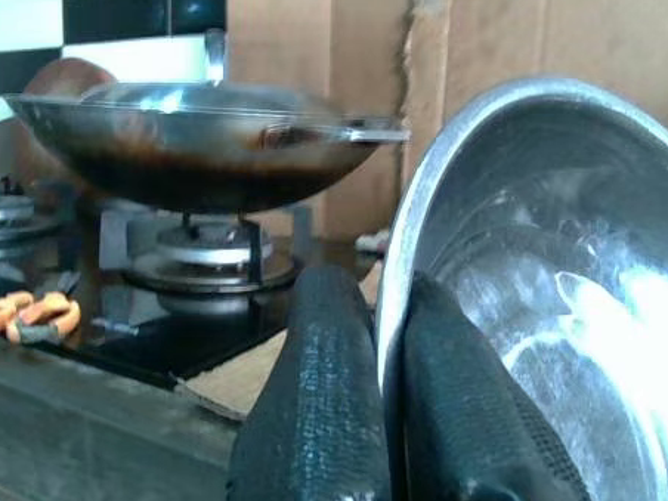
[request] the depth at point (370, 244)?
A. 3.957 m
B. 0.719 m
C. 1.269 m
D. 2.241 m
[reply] B. 0.719 m
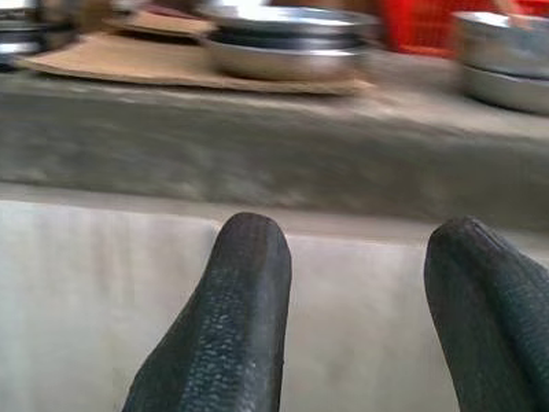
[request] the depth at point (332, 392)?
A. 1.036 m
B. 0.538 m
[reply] B. 0.538 m
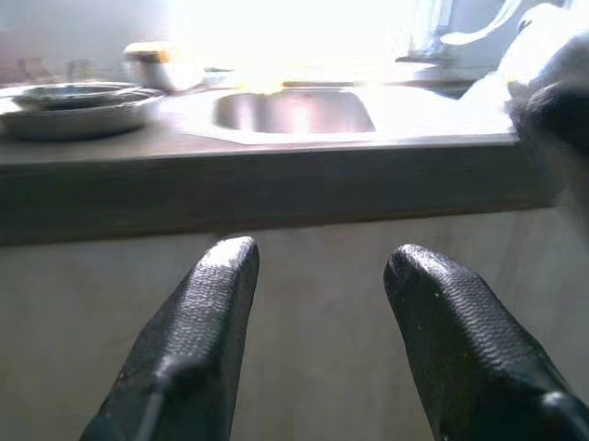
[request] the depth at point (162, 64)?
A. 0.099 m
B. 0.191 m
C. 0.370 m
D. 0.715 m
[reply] D. 0.715 m
